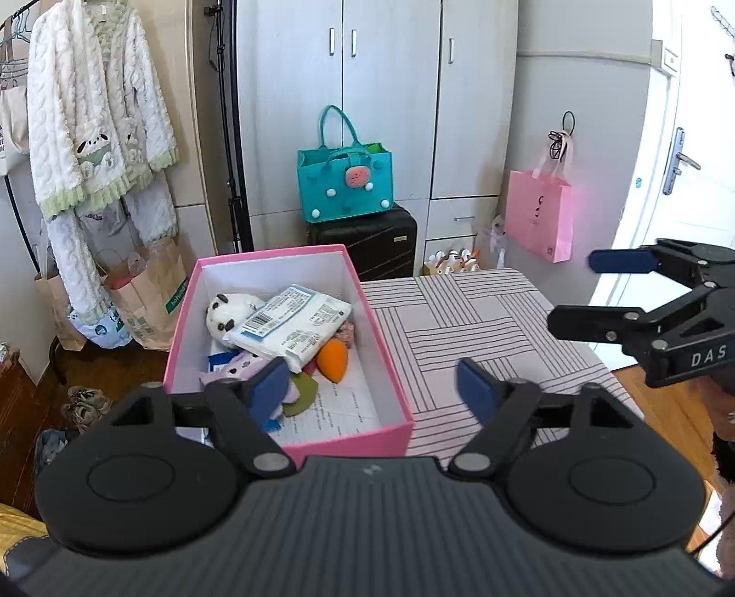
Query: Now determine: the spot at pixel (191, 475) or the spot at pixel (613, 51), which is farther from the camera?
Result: The spot at pixel (613, 51).
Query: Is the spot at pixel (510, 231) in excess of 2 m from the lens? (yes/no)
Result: No.
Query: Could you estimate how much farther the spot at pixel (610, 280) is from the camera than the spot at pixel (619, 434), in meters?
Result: Around 0.831 m.
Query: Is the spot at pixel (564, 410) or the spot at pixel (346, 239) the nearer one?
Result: The spot at pixel (564, 410).
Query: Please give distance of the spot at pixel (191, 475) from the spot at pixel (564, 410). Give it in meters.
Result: Around 0.091 m.
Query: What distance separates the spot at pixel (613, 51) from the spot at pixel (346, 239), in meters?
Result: Around 1.035 m.
